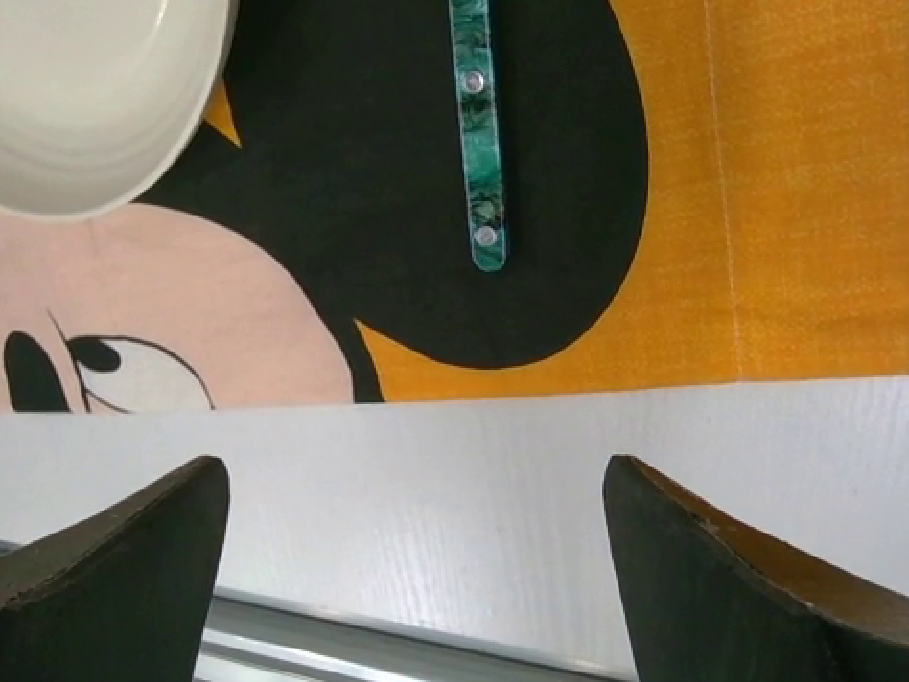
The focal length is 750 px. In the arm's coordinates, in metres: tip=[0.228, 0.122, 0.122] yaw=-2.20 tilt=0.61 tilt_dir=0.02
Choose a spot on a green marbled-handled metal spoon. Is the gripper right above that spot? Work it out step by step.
Green marbled-handled metal spoon: pixel (472, 90)
Going straight down, the gripper lands at: (549, 306)
Offset right in the image: about -0.026 m
Offset up in the image: about 0.065 m
Image right, in the arm's axes = (cos(yaw), sin(yaw)) = (cos(-2.20), sin(-2.20)) = (-0.589, -0.808)
Image up, in the arm's axes = (-sin(yaw), cos(yaw)) = (0.808, -0.589)
Move = offset right * image right + offset up * image up = -0.026 * (-0.589, -0.808) + 0.065 * (0.808, -0.589) = (0.068, -0.017) m
New position = tip + move = (0.228, 0.122) + (0.068, -0.017) = (0.296, 0.105) m
Distance to move = sqrt(0.068^2 + (-0.017)^2) = 0.070 m
Lined up (within 0.02 m)? 0.070 >= 0.02, so no
